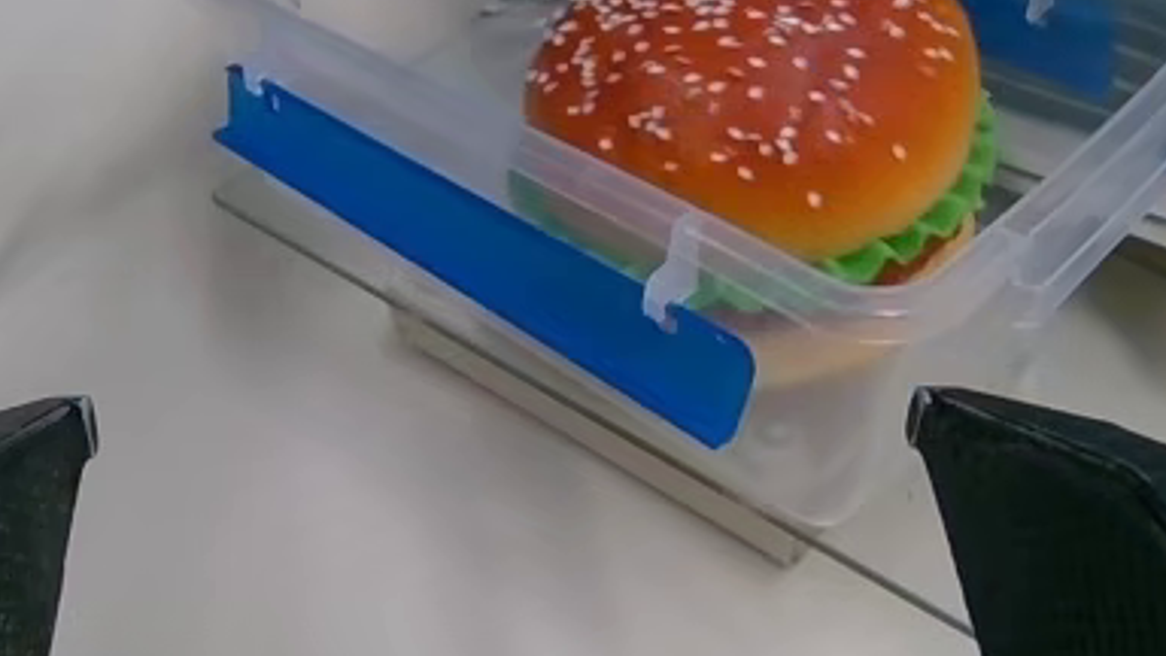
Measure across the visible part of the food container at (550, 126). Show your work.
Actual size ≈ 18.5 cm
Endpoints: (234, 39), (1086, 275)
Apparent size = √((1086 − 234)² + (275 − 39)²) = 884 px
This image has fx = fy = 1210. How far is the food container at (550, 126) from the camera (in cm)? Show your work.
Depth = focal length × actual size ÷ apparent size = 1210 × 18.5 ÷ 884 = 25.3 cm
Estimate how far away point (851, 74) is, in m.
0.23
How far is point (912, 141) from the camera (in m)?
0.22
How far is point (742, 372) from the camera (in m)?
0.21
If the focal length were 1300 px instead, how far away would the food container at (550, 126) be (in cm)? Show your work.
Depth = focal length × actual size ÷ apparent size = 1300 × 18.5 ÷ 884 = 27.2 cm
